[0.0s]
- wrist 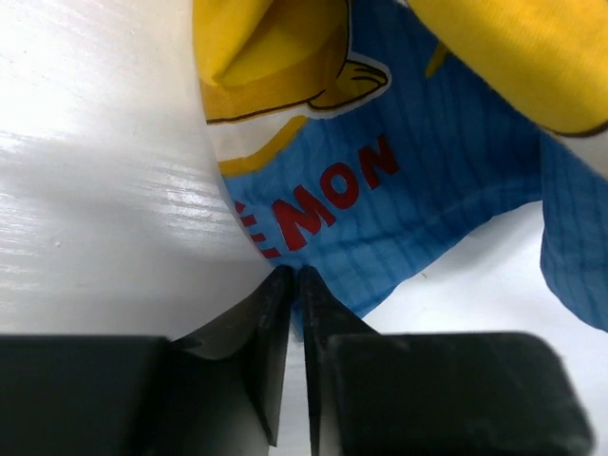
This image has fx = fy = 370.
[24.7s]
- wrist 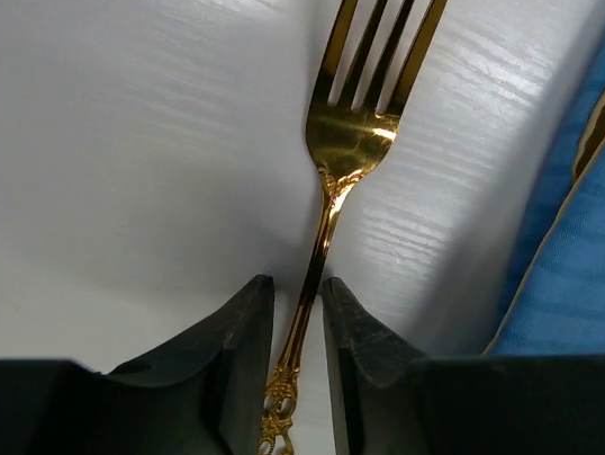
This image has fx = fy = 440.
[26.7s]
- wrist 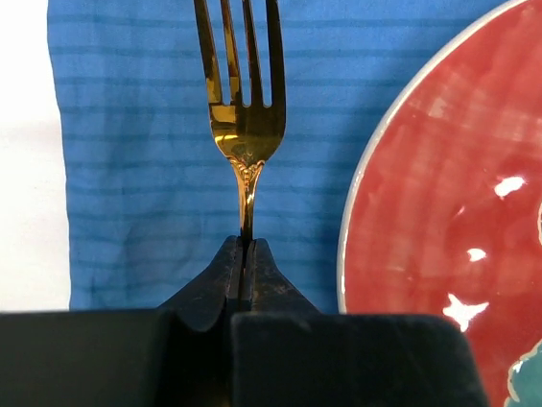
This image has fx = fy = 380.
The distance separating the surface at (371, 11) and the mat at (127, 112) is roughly 10.7 cm.
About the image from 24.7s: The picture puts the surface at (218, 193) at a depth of 13.6 cm.
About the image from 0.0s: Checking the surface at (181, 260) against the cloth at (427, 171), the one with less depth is the surface at (181, 260).
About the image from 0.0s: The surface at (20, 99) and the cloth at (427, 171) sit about 14.8 cm from each other.
